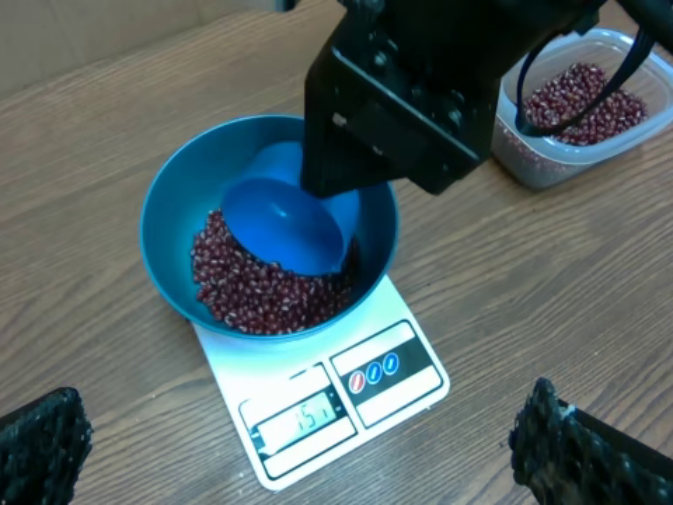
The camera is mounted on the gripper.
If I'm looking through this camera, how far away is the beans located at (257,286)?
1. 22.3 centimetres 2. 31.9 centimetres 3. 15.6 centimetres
2.

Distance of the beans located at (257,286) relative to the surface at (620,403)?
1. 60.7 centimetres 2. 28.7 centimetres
2.

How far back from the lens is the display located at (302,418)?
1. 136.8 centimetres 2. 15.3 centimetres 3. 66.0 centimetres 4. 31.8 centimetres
4.

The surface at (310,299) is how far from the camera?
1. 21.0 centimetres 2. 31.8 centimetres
2.

